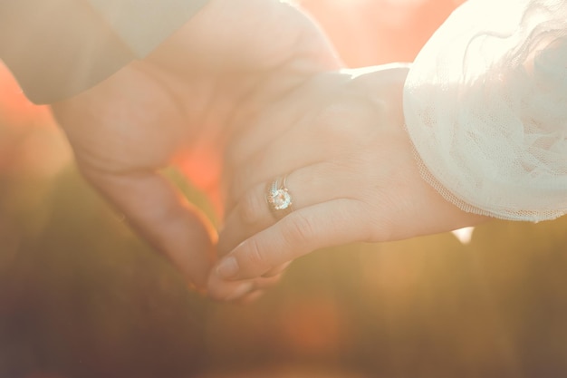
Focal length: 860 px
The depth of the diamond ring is 41.4 cm.
